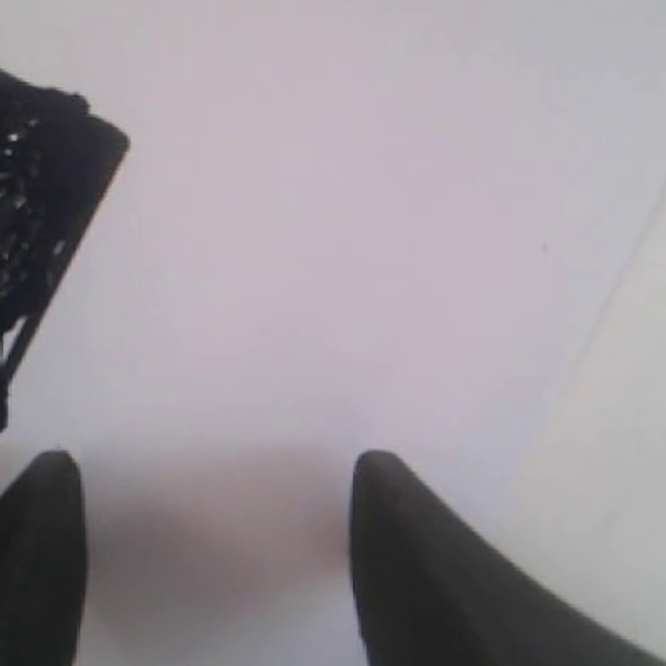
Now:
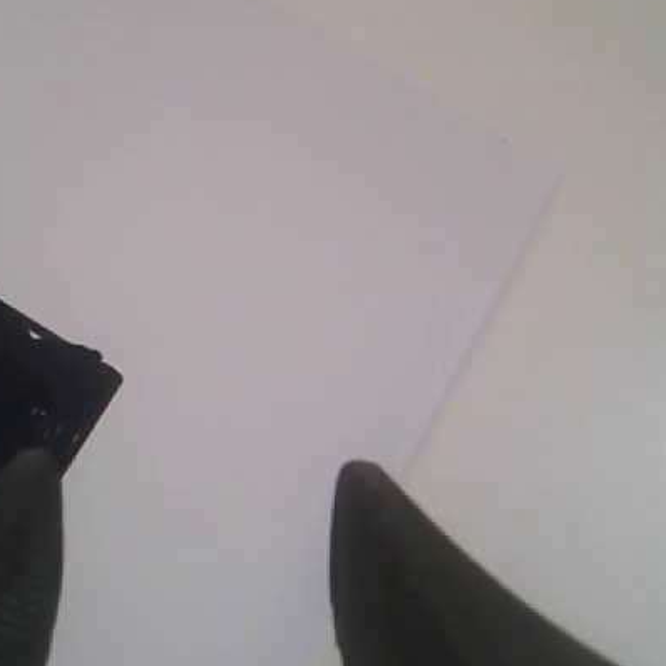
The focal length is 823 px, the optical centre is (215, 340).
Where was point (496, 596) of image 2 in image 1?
on the gripper
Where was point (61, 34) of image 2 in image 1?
out of view
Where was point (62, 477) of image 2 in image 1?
on the gripper
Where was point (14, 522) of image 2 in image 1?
on the gripper
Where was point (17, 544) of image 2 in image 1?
on the gripper
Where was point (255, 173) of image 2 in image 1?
out of view
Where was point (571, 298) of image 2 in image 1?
out of view
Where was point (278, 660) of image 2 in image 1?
hidden
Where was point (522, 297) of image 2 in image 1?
out of view
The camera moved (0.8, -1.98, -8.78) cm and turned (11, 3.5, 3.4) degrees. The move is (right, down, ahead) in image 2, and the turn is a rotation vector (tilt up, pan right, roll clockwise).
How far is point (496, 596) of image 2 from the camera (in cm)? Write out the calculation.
Same point in image 1: it moves with the camera, so can't triangulate
Depth by eye: about 8.2 cm
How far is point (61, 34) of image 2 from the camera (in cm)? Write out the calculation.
Same point in image 1: out of view, so can't triangulate
Depth by eye: about 25.4 cm
